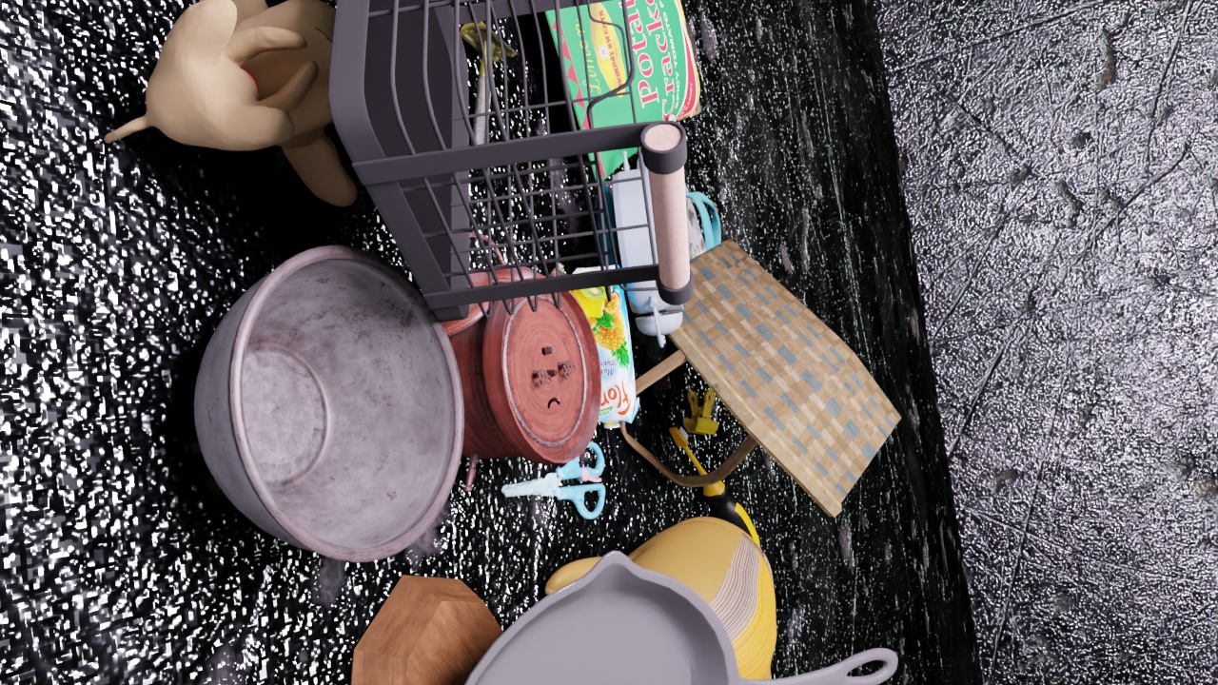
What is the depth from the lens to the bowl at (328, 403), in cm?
41.8
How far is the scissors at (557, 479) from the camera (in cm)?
65.0
